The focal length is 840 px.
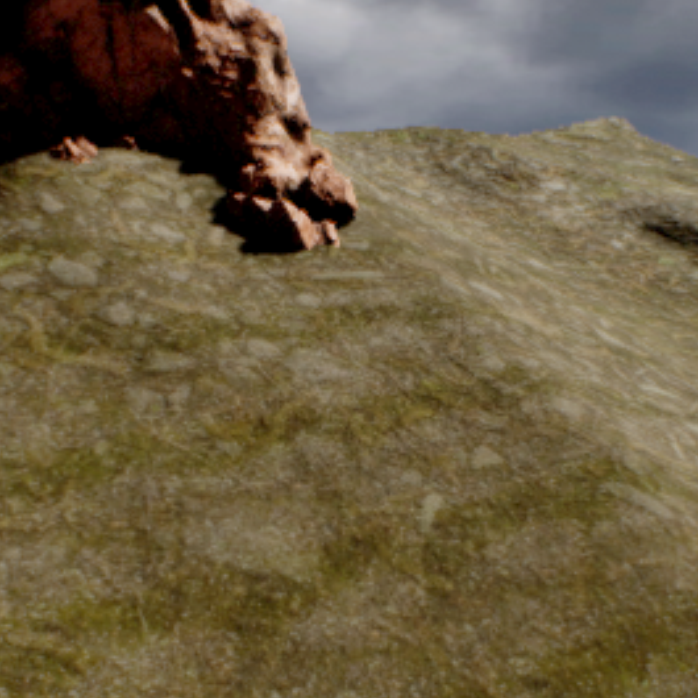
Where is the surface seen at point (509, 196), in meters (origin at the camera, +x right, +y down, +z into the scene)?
(8.20, -7.53, 43.50)

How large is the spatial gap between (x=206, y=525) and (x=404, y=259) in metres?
10.4

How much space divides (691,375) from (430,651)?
1578 centimetres

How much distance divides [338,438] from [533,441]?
12.0ft

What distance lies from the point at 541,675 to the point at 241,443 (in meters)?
6.42

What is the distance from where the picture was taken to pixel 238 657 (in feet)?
36.7

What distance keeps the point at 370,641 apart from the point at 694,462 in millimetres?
8989

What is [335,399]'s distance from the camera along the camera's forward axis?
53.0ft

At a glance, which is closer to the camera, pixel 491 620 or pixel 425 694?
pixel 425 694

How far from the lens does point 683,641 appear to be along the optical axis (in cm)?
1200

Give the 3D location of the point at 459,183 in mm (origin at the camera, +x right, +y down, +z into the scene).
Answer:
(5722, -8266, 44052)

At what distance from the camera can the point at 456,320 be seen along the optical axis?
62.6 feet

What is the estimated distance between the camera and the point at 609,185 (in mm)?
46936

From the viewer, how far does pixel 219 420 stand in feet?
49.8

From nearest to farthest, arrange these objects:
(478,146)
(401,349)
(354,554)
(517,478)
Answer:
(354,554) → (517,478) → (401,349) → (478,146)

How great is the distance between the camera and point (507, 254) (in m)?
34.2

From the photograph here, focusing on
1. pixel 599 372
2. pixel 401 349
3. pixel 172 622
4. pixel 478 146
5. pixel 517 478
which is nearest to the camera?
pixel 172 622

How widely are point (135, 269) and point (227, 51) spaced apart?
30.7 ft

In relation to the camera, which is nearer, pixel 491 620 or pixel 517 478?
pixel 491 620

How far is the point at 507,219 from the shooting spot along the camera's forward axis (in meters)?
39.5

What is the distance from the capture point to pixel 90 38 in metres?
22.7

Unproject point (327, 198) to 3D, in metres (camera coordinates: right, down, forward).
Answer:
(-0.50, -3.73, 22.10)

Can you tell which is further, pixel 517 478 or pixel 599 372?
pixel 599 372
